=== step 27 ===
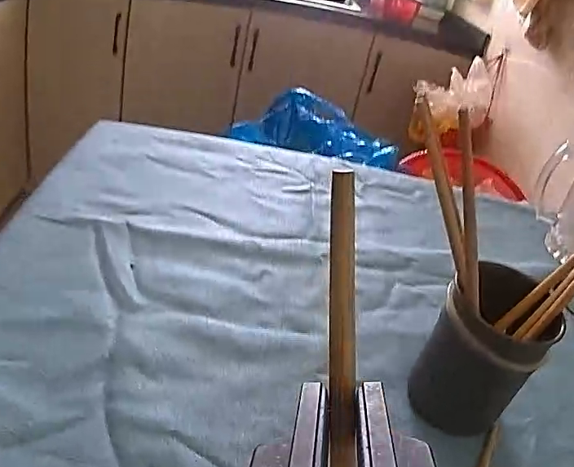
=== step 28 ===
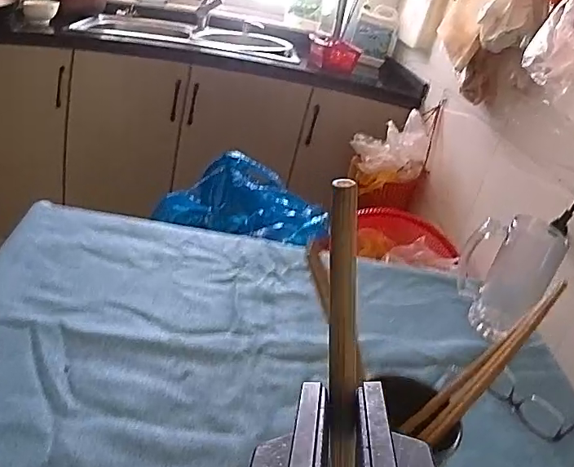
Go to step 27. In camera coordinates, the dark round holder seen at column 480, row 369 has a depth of 28.4 cm.
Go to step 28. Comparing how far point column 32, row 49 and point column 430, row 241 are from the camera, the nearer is point column 430, row 241.
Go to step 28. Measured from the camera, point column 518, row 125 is 97.2 cm away.
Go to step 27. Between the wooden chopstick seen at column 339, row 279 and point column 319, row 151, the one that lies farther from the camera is point column 319, row 151.
